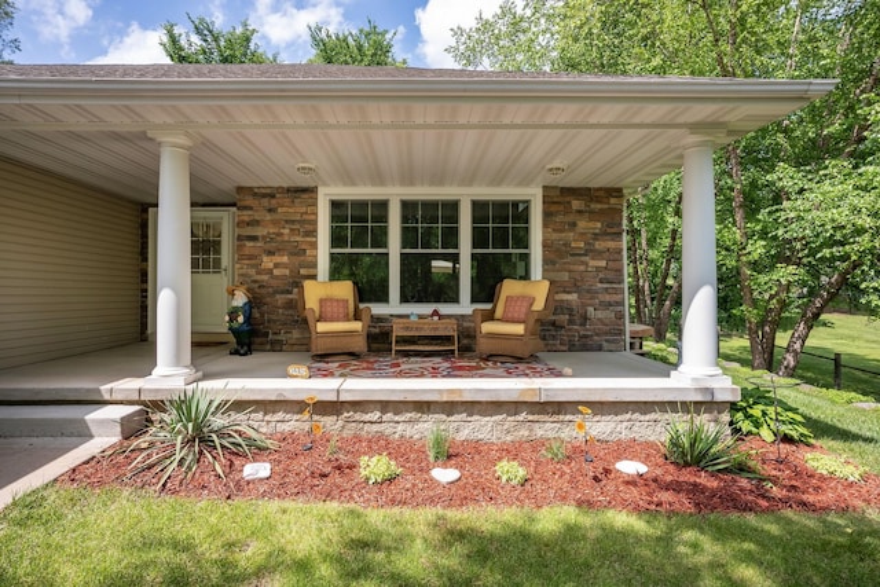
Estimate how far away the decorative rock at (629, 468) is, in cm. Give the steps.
Opposite edges: (615, 465), (648, 471)
True size ~ 22.8 cm
Size in pixels = sqrt((648 - 615)**2 + (471 - 465)**2) = 34 px
Focal length ~ 450 px
Depth = focal length * true size / size in pixels = 450 * 22.8 / 34 = 301.8 cm
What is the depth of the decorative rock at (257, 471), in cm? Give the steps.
Opposite edges: (242, 472), (271, 470)
True size ~ 18.9 cm
Size in pixels = sqrt((271 - 242)**2 + (472 - 470)**2) = 29 px
Depth = focal length * true size / size in pixels = 450 * 18.9 / 29 = 293.3 cm
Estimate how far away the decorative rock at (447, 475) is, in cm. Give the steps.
Opposite edges: (430, 474), (461, 475)
True size ~ 20.1 cm
Size in pixels = sqrt((461 - 430)**2 + (475 - 474)**2) = 31 px
Depth = focal length * true size / size in pixels = 450 * 20.1 / 31 = 291.8 cm
